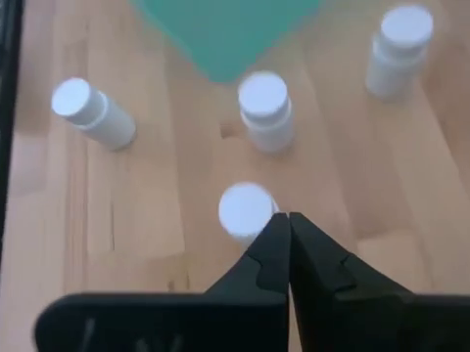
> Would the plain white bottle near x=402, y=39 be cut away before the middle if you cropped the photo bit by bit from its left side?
no
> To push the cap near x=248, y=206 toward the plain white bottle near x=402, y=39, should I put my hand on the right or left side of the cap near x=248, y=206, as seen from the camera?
left
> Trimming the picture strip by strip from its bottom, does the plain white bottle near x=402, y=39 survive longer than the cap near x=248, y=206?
yes
